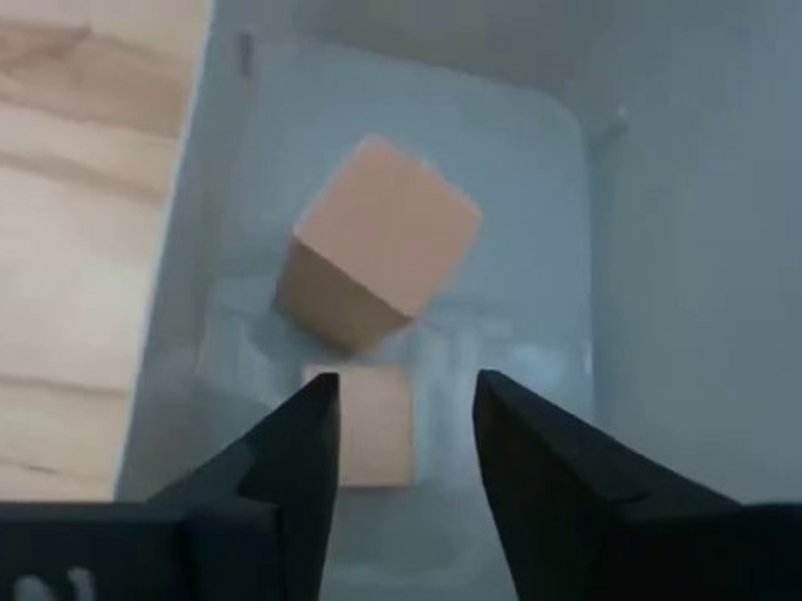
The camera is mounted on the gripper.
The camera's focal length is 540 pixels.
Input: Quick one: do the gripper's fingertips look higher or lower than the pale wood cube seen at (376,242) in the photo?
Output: In the photo, the gripper's fingertips appear lower than the pale wood cube seen at (376,242).
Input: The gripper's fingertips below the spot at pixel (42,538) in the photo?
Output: No.
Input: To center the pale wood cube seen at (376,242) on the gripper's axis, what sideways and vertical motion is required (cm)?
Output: The in-plane displacement from the gripper axis to the pale wood cube seen at (376,242) amounts to 0.7 cm left and 2.7 cm up.
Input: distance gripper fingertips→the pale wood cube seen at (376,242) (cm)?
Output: The distance separating the pale wood cube seen at (376,242) from the fingertips is 3.2 cm.
